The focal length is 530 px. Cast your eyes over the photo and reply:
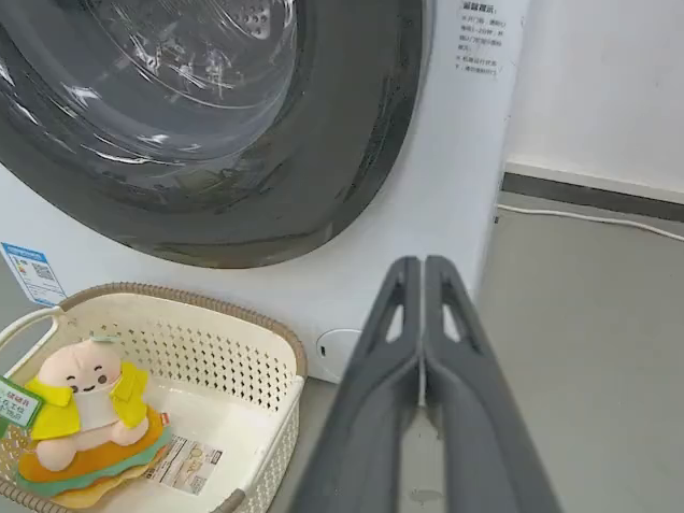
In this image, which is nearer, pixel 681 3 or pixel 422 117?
pixel 422 117

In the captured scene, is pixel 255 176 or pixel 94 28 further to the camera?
pixel 94 28

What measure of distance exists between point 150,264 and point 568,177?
70.9 centimetres

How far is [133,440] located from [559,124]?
78.2 centimetres

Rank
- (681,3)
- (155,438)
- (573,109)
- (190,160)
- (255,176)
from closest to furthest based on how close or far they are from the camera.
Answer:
(255,176) < (190,160) < (155,438) < (681,3) < (573,109)

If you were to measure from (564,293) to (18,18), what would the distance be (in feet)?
2.484

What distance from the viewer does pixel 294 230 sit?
449mm

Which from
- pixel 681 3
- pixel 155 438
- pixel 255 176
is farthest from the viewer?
pixel 681 3

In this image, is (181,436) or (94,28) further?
(181,436)

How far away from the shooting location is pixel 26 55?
0.505 m

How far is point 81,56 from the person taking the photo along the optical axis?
52.4 centimetres

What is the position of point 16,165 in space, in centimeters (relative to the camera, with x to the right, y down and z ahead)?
(-31.1, -8.9, 53.9)

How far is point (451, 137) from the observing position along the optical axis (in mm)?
390

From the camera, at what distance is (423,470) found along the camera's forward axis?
599 mm

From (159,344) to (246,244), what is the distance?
0.837 feet

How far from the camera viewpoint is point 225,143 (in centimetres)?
48.6

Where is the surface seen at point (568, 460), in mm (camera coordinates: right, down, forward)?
(267, 242, 599)

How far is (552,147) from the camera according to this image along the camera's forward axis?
0.902 metres

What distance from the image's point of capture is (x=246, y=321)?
1.950 feet

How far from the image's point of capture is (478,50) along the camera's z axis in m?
0.342

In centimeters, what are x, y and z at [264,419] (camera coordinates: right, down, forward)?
(-9.2, 19.5, 65.1)

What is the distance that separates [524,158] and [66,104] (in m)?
0.723

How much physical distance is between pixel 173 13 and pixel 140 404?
1.280 ft
